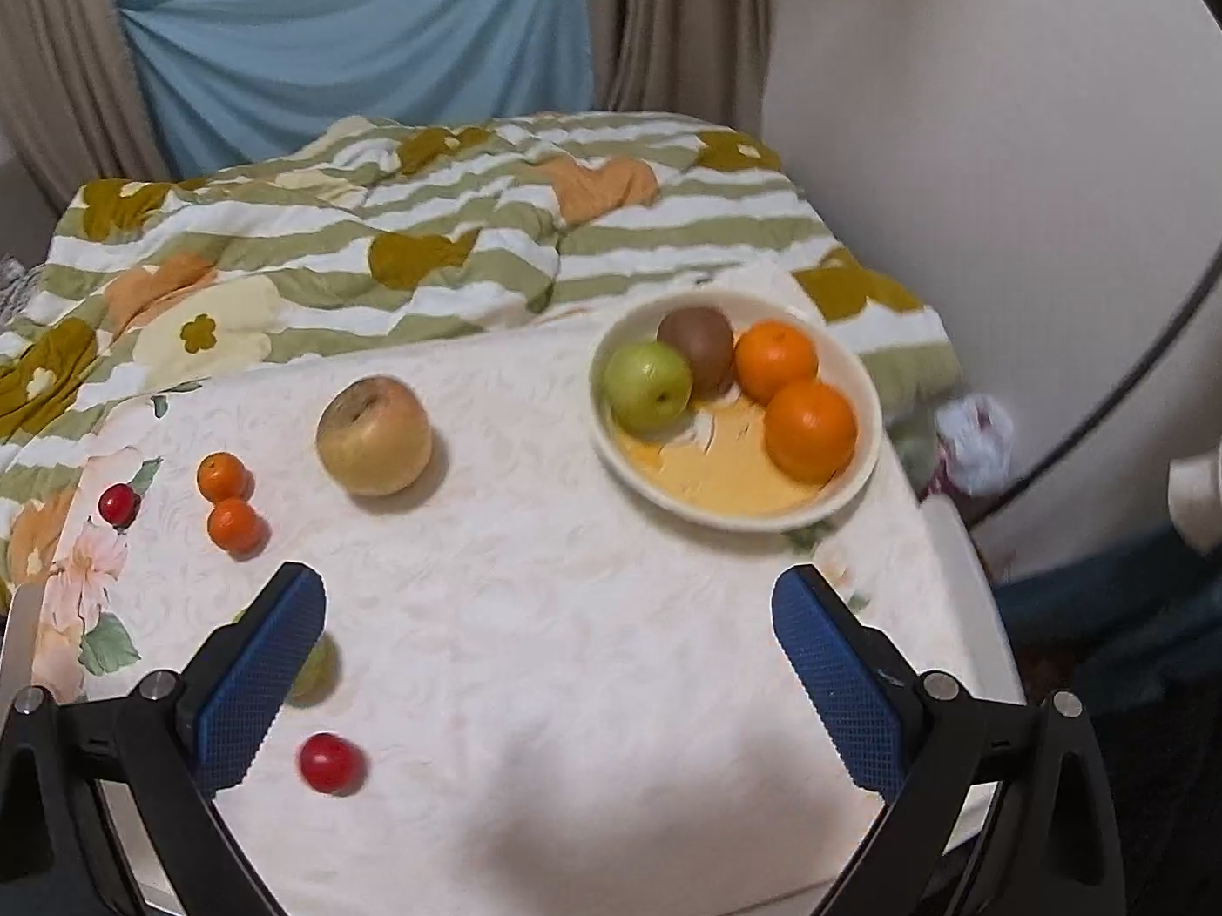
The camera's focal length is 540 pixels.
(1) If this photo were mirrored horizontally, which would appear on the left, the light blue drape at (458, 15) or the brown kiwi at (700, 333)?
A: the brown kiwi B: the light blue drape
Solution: A
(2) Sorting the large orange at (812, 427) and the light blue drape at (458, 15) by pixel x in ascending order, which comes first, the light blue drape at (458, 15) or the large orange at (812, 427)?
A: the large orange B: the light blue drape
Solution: B
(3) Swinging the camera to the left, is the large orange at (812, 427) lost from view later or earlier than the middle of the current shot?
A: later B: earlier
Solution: B
